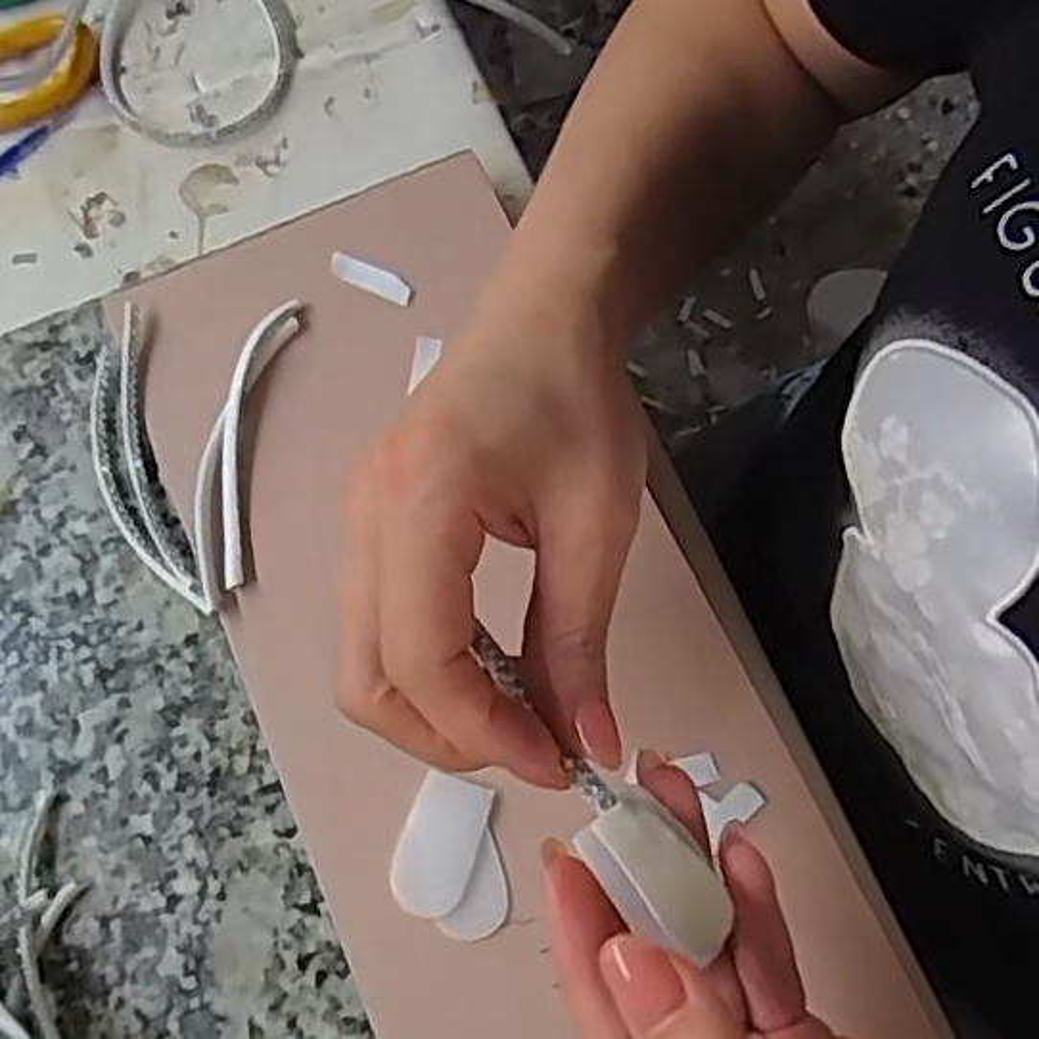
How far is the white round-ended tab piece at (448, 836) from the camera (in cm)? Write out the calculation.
Edge pixels: (463, 777), (416, 917)
Physical size ≈ 4.8 cm
Size in pixels = √((463 − 416)² + (917 − 777)²) = 148 px
Focal length ≈ 1080 px
Depth = focal length × physical size / size in pixels = 1080 × 4.8 / 148 = 35.0 cm
